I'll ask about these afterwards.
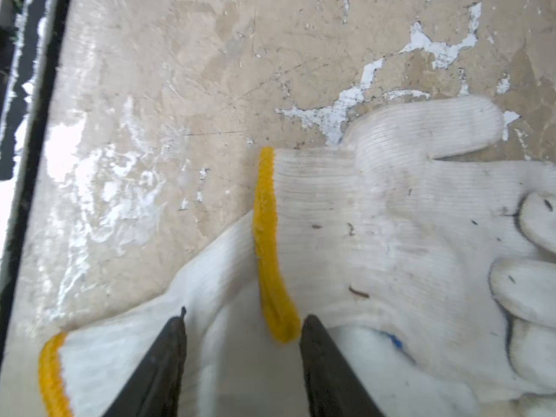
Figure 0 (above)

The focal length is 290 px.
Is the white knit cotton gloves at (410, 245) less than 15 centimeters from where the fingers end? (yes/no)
Yes

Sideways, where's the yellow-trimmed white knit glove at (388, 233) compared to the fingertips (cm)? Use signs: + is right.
+6.6

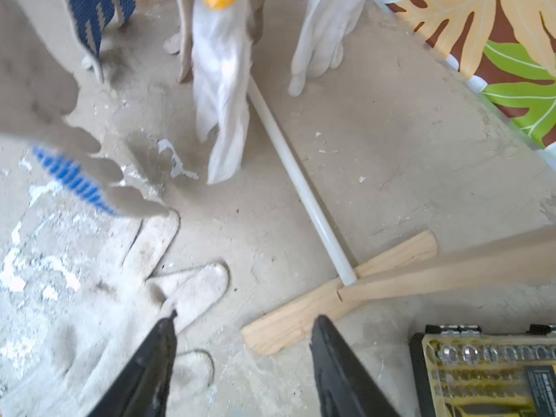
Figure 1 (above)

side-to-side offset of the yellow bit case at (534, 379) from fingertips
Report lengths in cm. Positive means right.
+24.8

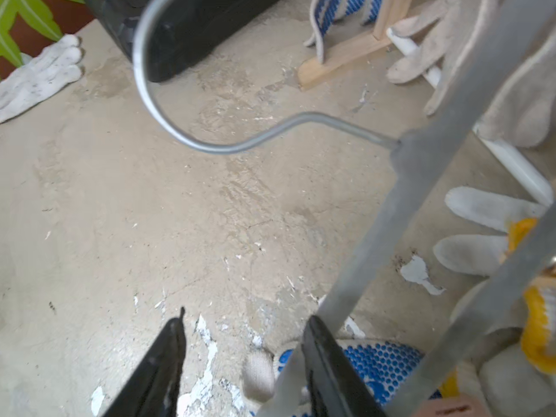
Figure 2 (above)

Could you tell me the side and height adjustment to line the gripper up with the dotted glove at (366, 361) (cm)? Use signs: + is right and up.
(+8.2, -10.4)

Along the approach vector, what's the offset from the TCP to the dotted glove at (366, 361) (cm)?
5.6

